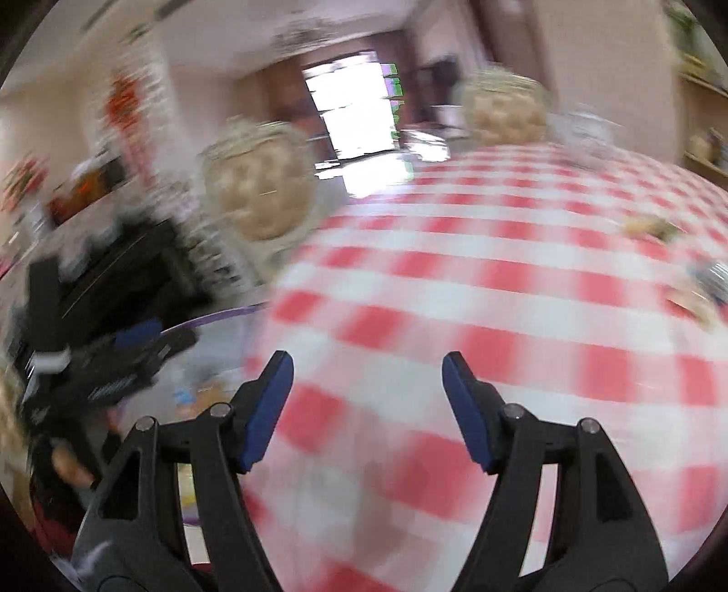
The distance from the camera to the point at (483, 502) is 12 centimetres.
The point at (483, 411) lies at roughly 7 centimetres from the camera.
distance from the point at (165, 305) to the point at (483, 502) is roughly 179 centimetres
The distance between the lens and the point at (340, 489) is 15 centimetres.
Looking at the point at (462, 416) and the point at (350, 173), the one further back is the point at (350, 173).
